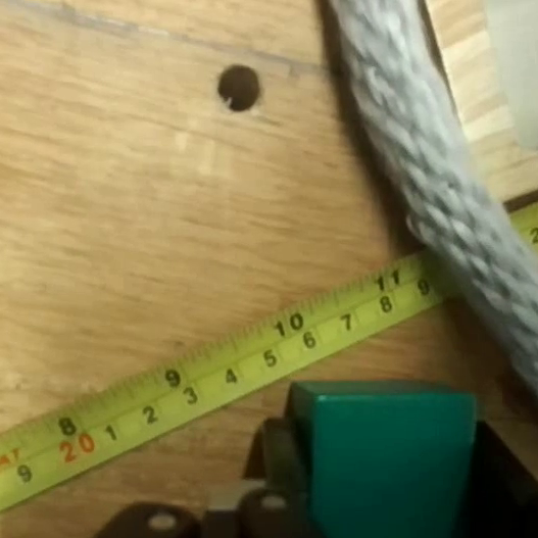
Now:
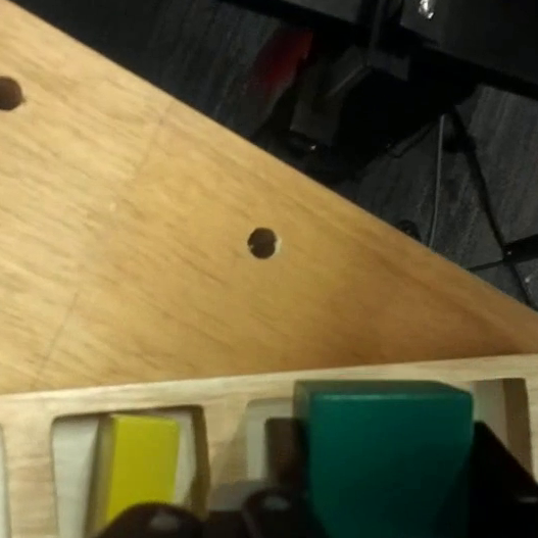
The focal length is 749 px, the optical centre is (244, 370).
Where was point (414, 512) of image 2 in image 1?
moved
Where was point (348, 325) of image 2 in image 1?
out of view
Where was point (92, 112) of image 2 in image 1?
out of view
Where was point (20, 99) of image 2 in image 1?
out of view
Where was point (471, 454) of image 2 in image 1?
on the gripper
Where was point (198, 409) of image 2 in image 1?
out of view
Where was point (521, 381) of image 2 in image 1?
out of view
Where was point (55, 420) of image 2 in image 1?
out of view
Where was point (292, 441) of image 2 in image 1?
on the gripper
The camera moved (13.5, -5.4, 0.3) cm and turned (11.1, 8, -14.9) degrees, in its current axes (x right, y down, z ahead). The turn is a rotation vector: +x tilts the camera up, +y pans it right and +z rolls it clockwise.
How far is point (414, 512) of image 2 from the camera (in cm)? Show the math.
In image 1: it moved, so can't triangulate
Depth ≈ 15.4 cm
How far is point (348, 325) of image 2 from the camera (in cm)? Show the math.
In image 1: out of view, so can't triangulate
Depth ≈ 22.4 cm
